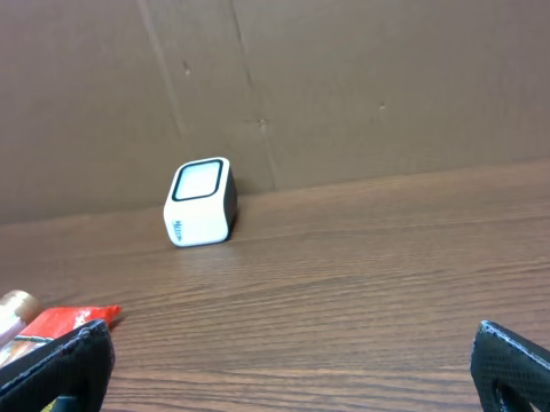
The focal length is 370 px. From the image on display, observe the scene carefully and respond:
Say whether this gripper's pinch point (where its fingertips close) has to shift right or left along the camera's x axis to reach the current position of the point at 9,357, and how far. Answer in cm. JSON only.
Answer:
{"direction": "left", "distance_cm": 24.9}

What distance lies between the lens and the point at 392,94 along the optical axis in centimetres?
55.2

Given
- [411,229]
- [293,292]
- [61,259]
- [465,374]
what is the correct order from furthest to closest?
[61,259] > [411,229] > [293,292] > [465,374]

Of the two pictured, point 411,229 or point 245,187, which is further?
point 245,187

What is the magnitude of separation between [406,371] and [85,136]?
0.665 m

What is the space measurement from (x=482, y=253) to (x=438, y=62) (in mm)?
290

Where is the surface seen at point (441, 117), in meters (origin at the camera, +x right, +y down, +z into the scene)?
(0.254, -0.135, 0.553)

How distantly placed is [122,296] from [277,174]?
1.041ft

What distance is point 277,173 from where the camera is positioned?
2.139ft

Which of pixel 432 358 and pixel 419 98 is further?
pixel 419 98

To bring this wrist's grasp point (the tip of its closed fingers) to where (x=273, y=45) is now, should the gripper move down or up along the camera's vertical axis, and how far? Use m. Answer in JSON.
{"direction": "up", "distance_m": 0.276}

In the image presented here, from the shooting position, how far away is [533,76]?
1.645 feet

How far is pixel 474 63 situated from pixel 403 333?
406 mm

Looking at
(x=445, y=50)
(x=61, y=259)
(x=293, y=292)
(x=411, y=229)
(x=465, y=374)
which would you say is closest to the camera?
(x=465, y=374)

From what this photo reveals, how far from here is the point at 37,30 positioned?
2.044 ft

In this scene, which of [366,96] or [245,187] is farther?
[245,187]

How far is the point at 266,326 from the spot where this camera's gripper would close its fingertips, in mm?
281

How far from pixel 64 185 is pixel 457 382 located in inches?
30.13

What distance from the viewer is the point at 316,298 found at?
38.4cm

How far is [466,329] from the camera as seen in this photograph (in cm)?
30.6

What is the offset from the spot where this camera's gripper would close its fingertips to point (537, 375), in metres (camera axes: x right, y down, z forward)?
(0.046, -0.002, -0.027)

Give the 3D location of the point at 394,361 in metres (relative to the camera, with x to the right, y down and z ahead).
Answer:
(0.097, 0.125, 0.295)

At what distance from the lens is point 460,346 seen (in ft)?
0.960

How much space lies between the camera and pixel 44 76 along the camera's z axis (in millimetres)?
659

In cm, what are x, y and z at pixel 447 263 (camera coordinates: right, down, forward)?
(18.3, 6.1, 38.6)

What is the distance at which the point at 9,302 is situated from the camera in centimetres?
41.6

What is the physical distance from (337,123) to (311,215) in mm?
159
